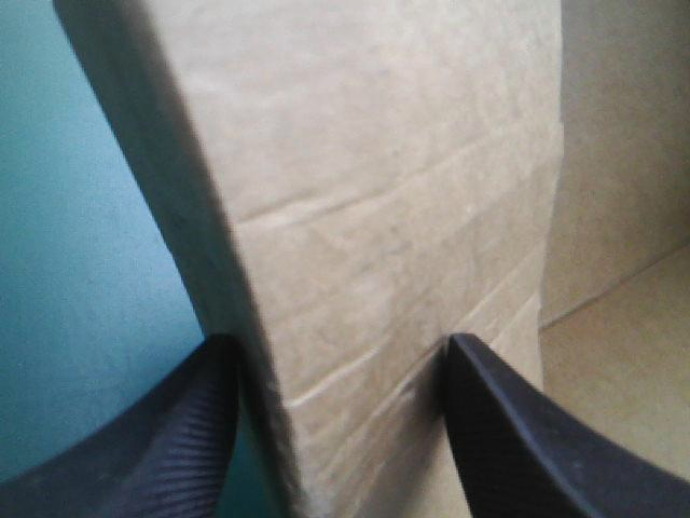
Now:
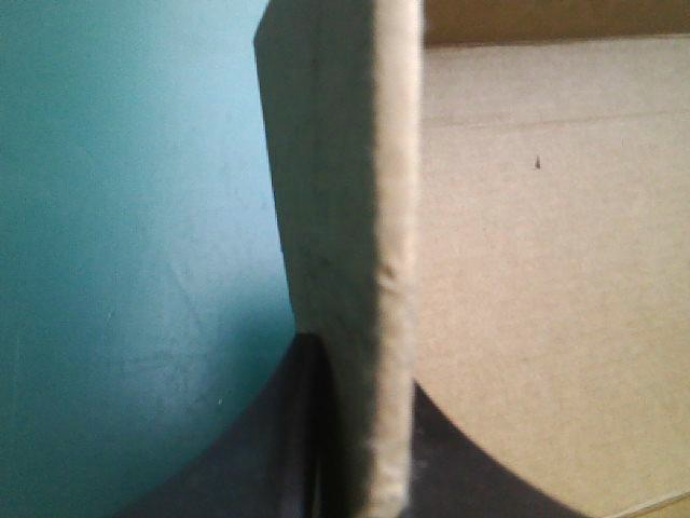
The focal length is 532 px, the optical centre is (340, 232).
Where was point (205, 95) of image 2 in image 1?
[81, 137]
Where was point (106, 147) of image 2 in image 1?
out of view
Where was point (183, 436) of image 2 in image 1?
hidden
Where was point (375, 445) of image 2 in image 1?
moved
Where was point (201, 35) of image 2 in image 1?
[69, 81]
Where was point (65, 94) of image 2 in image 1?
out of view
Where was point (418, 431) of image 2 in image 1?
on the gripper
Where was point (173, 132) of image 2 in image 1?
[53, 175]
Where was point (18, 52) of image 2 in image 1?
out of view
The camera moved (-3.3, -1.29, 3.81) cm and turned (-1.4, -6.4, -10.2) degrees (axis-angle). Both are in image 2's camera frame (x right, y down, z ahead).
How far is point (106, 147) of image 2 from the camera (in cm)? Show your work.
Match in image 1: out of view, so can't triangulate
Estimated depth ≈ 30.8 cm
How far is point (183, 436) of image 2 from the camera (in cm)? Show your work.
Match in image 1: hidden, so can't triangulate
Estimated depth ≈ 26.4 cm
